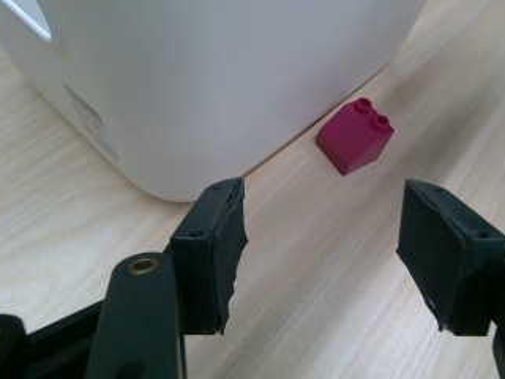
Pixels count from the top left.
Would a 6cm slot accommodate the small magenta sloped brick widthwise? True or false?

True

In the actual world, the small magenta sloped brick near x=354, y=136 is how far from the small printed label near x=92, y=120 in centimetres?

A straight line from the small magenta sloped brick near x=354, y=136 to the small printed label near x=92, y=120 would be 13.8cm long.

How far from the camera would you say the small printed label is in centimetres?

The camera sees the small printed label at a depth of 14.7cm.

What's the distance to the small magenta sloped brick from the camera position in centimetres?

The distance from the camera to the small magenta sloped brick comes out to 20.9cm.

